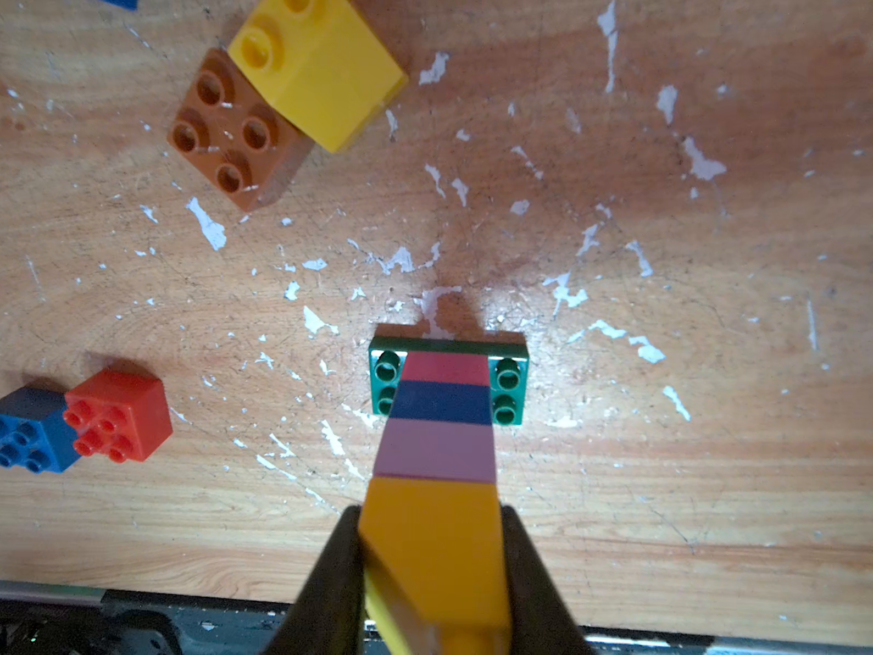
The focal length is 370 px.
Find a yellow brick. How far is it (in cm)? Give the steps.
Pixel: (428, 527)
Edges: (366, 566), (504, 566)
Apparent size = 504 - 366 = 138 px
Real size ≈ 2.9 cm
Distance = focal length · real size / apparent size = 370 · 2.9 / 138 = 7.8 cm
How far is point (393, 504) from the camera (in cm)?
8.5
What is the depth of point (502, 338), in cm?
14.9
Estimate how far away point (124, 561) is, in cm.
24.3
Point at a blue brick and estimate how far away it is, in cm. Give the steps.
Pixel: (26, 427)
Edges: (15, 391), (40, 472)
Apparent size = √((40 - 15)² + (472 - 391)²) = 85 px
Real size ≈ 4.1 cm
Distance = focal length · real size / apparent size = 370 · 4.1 / 85 = 17.8 cm
